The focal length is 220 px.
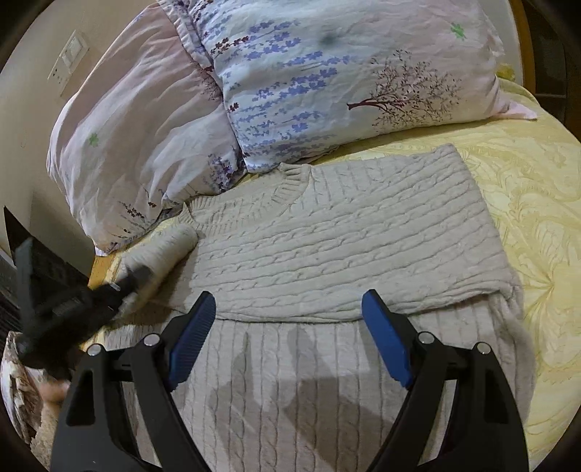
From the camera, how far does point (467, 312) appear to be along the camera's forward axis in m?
0.101

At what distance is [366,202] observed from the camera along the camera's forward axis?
0.188 metres

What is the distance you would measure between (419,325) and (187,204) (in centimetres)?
34.2

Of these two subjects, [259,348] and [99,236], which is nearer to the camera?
[259,348]

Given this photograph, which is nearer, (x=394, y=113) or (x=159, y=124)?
(x=394, y=113)

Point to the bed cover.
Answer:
(537, 189)

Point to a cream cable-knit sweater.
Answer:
[326,247]

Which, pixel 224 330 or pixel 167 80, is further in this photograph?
pixel 167 80

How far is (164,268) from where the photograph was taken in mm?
217

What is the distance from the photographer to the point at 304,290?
16.8 cm

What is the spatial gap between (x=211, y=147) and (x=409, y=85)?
0.851ft

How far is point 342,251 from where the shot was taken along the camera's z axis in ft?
0.564

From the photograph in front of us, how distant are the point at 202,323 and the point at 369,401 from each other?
0.349 ft

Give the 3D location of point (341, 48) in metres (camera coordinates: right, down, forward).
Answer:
(0.051, -0.185, 0.156)

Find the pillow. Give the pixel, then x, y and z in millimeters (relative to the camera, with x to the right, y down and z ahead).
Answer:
(326,84), at (38, -156, 186)

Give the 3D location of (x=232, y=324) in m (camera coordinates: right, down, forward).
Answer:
(-0.049, 0.075, 0.176)

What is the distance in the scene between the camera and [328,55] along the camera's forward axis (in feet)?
0.539

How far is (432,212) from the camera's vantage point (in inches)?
5.83

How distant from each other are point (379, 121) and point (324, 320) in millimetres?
212

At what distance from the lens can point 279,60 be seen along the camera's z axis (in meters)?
0.178
